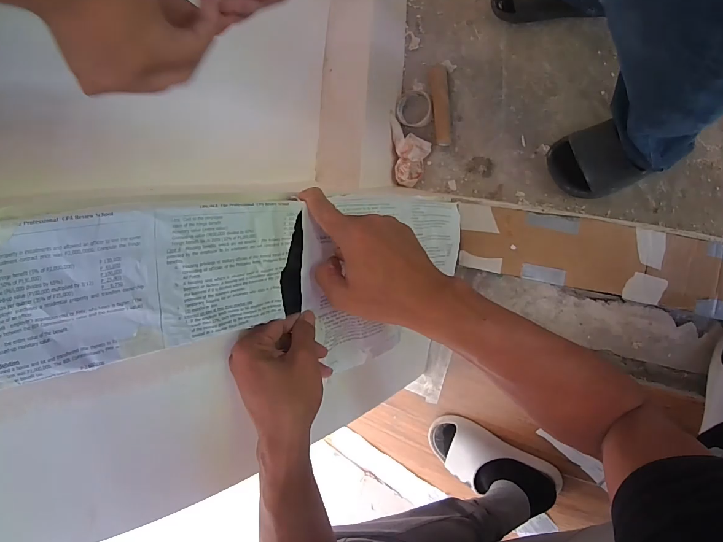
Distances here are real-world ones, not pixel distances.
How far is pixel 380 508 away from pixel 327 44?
3.567 feet

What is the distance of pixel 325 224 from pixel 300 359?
0.373ft

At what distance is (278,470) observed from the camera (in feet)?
0.858

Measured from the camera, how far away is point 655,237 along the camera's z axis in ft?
1.285

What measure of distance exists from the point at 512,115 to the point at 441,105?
154mm

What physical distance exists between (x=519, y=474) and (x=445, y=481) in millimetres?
202

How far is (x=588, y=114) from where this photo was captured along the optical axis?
55.6 cm

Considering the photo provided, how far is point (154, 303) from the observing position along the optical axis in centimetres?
23.3

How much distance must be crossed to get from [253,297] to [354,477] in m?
0.707

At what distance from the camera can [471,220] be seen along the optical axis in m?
0.569

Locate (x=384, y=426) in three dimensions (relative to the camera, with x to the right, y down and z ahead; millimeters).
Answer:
(49, 331, 751)

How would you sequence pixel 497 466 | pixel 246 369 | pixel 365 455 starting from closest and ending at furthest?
pixel 246 369 → pixel 497 466 → pixel 365 455

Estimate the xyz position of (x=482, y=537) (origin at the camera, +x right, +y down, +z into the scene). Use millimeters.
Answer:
(164, 361, 398)

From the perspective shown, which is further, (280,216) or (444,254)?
(444,254)

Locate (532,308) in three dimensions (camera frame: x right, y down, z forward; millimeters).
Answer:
(285, 64, 583)

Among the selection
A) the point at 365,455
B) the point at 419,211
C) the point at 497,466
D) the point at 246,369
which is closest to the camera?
the point at 246,369

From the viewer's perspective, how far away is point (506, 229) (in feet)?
1.755

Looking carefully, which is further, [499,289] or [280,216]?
[499,289]

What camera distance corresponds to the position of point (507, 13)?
1.870 ft

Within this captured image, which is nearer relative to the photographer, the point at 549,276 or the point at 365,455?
the point at 549,276

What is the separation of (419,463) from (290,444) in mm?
535

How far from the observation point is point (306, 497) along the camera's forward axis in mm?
272

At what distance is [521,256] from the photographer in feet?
1.721
